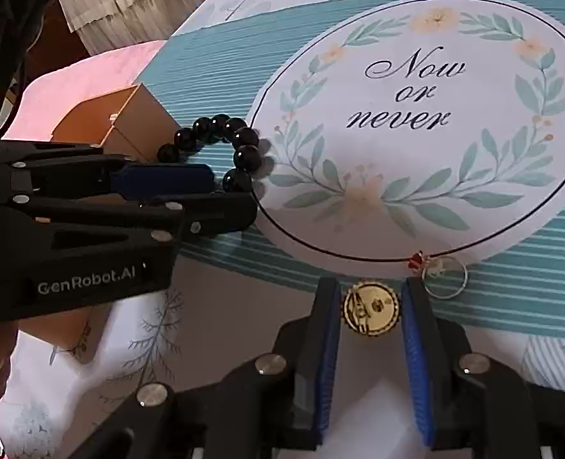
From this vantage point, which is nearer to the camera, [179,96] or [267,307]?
[267,307]

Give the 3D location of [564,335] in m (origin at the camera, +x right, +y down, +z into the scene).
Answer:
(0.088, 0.038, 0.100)

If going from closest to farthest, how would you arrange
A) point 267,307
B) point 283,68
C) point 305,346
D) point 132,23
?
1. point 305,346
2. point 267,307
3. point 283,68
4. point 132,23

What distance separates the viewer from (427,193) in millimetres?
152

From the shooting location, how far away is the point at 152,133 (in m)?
0.250

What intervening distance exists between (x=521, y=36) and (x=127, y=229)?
0.215 meters

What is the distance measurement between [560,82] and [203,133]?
0.680 ft

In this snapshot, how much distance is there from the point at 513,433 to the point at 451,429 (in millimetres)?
13

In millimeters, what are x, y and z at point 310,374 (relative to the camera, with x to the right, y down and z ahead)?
(5, 32, 82)

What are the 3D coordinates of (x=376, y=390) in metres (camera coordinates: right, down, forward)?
(0.030, 0.057, 0.126)

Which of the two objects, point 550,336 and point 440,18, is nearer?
point 550,336

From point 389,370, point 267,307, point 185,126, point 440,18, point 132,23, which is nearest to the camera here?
point 389,370

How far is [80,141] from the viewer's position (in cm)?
32.1

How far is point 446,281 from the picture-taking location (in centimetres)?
13.1

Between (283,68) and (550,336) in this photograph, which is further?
(283,68)

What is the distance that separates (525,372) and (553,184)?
0.074 m

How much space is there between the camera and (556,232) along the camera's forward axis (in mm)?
116

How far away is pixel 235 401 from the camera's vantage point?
74 millimetres

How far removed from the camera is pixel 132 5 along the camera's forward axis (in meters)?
1.445

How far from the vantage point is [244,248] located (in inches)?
7.36

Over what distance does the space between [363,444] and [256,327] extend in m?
0.066

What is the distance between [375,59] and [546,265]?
15.6 cm

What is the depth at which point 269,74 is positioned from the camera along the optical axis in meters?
0.258
